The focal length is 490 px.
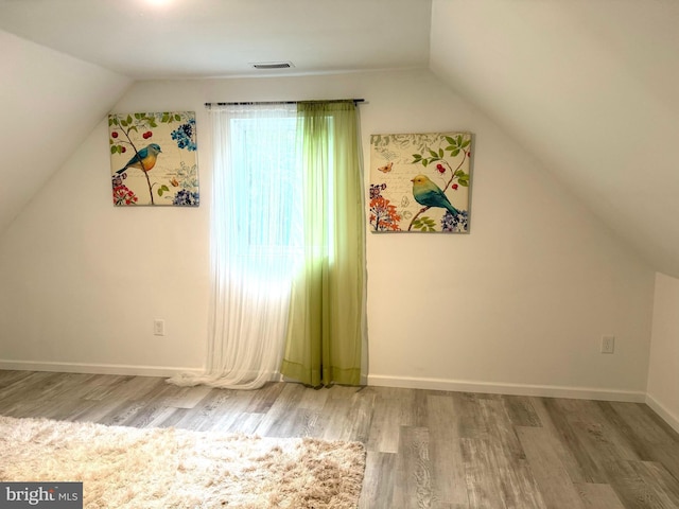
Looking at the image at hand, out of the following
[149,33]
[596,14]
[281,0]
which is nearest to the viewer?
[596,14]

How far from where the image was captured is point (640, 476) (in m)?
2.42

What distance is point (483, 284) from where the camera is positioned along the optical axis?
11.2ft

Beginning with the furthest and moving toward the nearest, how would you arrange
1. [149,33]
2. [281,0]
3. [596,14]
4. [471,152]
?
[471,152], [149,33], [281,0], [596,14]

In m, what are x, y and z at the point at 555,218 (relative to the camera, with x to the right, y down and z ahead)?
(1.44, -0.24, 3.27)

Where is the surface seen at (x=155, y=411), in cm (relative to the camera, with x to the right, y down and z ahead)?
(-118, 101, 315)

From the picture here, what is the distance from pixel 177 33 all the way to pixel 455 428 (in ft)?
8.81

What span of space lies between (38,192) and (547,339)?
3.91 m

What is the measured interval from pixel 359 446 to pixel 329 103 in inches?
86.9

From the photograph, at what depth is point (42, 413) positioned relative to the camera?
3119 millimetres

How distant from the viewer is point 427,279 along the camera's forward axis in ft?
11.3

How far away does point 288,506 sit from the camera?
2.14 meters

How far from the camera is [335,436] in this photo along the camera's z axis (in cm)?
282

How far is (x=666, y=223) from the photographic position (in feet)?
7.20

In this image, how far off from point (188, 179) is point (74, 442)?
6.06 feet

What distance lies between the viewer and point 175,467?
247 centimetres

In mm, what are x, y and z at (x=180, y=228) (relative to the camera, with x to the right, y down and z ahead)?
(-1184, -194, 3664)

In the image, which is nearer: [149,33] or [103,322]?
[149,33]

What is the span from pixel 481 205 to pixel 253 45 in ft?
5.81

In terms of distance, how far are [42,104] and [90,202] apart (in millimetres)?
857

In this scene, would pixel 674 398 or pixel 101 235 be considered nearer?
pixel 674 398

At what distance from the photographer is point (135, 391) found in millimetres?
3486

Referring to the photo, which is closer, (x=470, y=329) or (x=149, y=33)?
(x=149, y=33)
